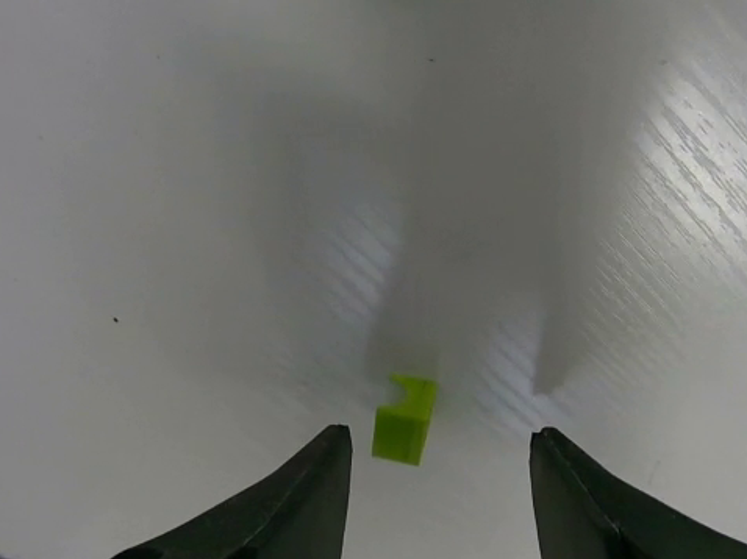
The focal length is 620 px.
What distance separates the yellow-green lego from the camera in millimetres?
153

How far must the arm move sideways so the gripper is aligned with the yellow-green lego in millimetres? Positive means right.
-9

